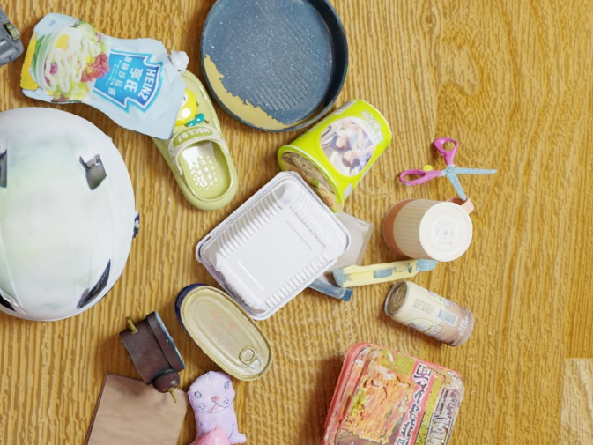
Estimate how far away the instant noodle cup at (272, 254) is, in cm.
102.7
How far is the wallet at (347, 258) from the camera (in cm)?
109.4
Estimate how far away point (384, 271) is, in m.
1.101
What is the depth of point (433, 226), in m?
1.052
